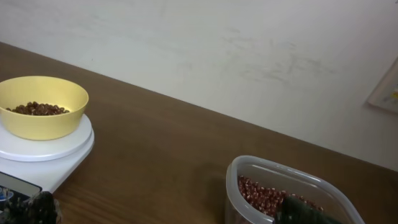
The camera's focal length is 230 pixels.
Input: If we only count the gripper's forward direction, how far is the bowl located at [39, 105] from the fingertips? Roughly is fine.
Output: Approx. 0.26 m.
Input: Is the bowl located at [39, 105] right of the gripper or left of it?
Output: Left.
